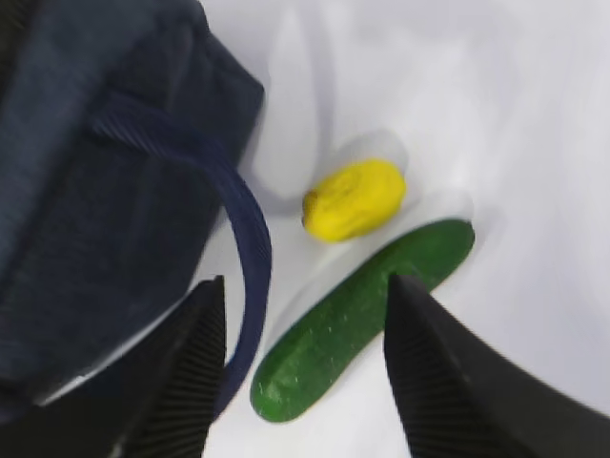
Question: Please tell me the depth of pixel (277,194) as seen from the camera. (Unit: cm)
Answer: 34.8 cm

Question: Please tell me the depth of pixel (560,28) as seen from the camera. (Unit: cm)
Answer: 34.1 cm

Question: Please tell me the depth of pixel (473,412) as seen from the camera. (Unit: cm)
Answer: 6.6 cm

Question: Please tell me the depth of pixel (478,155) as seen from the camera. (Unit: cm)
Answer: 33.7 cm

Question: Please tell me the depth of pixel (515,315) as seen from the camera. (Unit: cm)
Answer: 31.5 cm

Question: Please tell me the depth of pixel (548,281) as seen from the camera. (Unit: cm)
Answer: 31.6 cm

